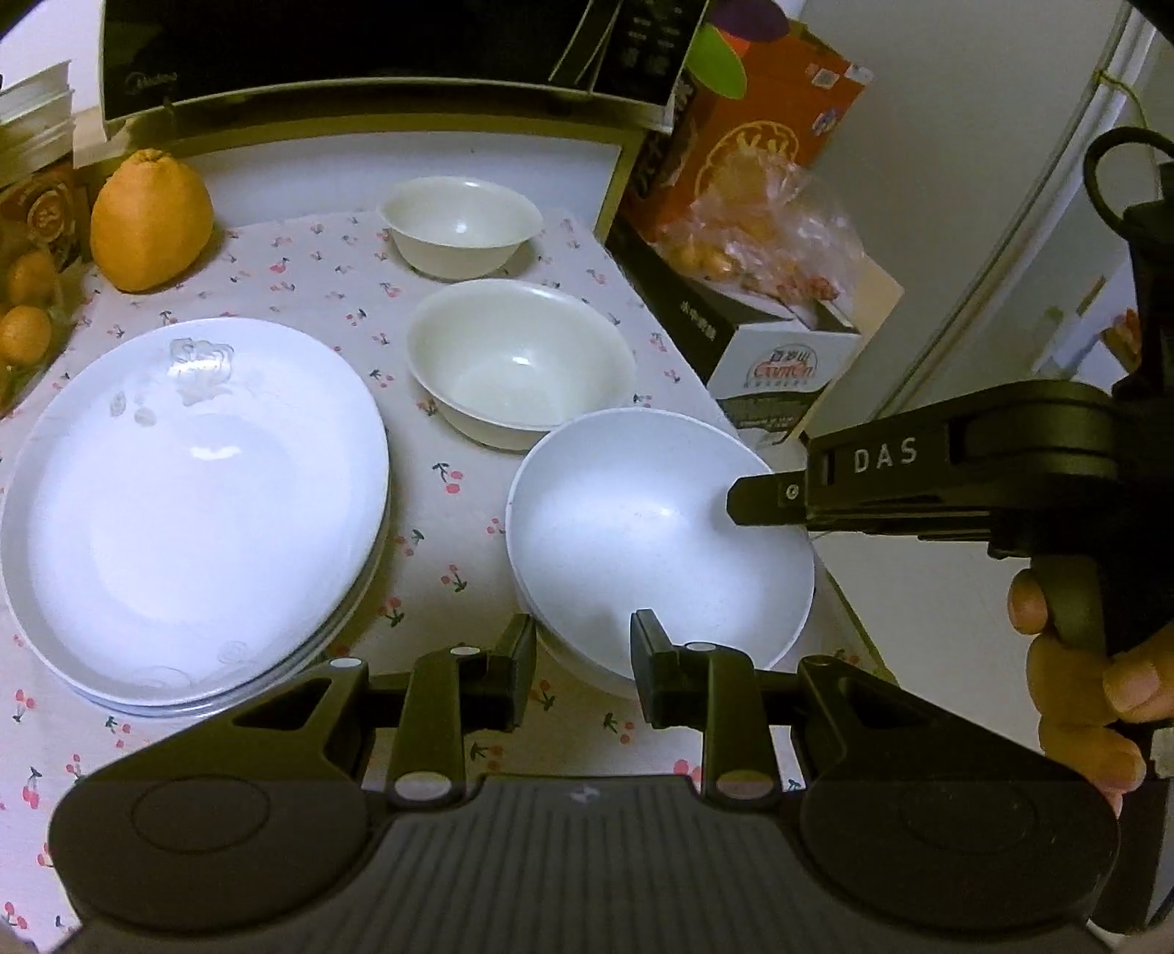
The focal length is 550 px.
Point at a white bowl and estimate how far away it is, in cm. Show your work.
Position in the image: (511, 359)
Endpoints: (431, 394), (601, 315)
Size in pixels = √((601 − 431)² + (394 − 315)²) = 187 px
Actual size ≈ 9.8 cm
Depth = focal length × actual size ÷ size in pixels = 550 × 9.8 ÷ 187 = 28.8 cm
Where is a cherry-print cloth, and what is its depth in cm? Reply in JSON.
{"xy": [328, 276], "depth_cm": 30.6}
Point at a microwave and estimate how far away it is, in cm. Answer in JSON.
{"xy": [580, 41], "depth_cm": 28.3}
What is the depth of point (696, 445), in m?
0.20
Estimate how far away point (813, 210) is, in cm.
52.8
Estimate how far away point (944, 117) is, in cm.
42.8
